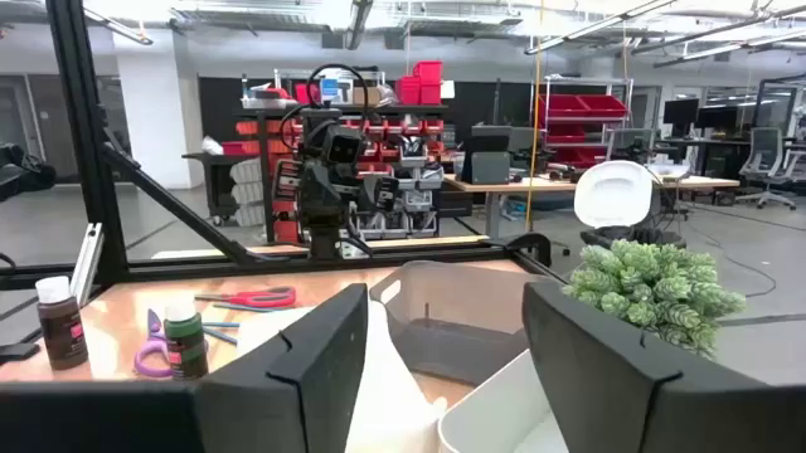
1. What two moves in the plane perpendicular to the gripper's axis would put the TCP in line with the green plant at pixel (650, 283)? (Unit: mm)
Right by 215 millimetres and down by 122 millimetres.
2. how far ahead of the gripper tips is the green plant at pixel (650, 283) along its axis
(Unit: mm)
About 233 millimetres.
